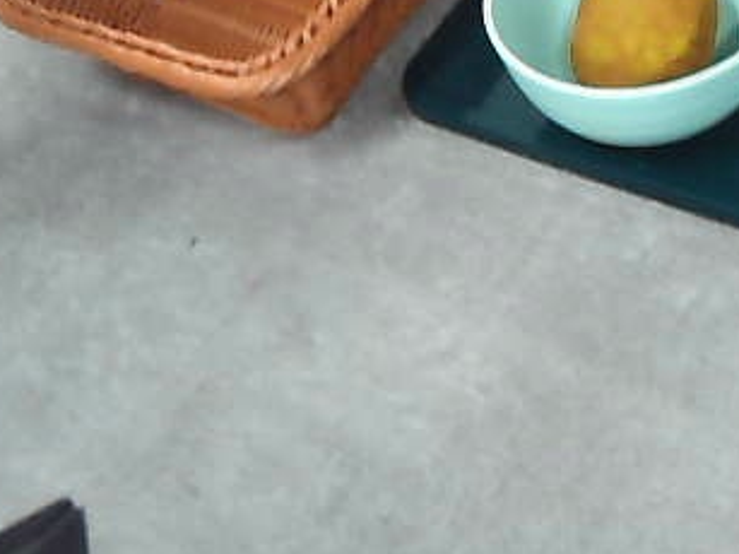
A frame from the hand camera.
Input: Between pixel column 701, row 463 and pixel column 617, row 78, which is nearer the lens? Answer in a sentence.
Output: Comparing pixel column 617, row 78 with pixel column 701, row 463, the nearer to the camera is pixel column 701, row 463.
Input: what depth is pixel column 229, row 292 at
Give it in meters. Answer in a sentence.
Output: The z-distance from the camera to pixel column 229, row 292 is 0.456 m.
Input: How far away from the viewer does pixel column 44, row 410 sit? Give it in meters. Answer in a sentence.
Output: Seen from the camera, pixel column 44, row 410 lies at a depth of 0.450 m.
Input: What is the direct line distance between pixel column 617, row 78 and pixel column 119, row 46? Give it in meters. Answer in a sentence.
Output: The estimated distance from pixel column 119, row 46 to pixel column 617, row 78 is 0.209 m.
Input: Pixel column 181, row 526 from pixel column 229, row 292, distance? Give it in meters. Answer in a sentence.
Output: Measured point to point, pixel column 181, row 526 and pixel column 229, row 292 are 0.101 m apart.
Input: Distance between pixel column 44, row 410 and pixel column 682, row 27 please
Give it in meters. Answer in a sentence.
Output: The vector from pixel column 44, row 410 to pixel column 682, row 27 has a length of 0.291 m.
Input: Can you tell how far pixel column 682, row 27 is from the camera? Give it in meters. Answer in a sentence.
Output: From the lens, pixel column 682, row 27 is about 0.402 m away.
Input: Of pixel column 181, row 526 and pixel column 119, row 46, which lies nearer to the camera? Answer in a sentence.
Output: Comparing how far pixel column 181, row 526 and pixel column 119, row 46 are from the camera, the nearer is pixel column 181, row 526.
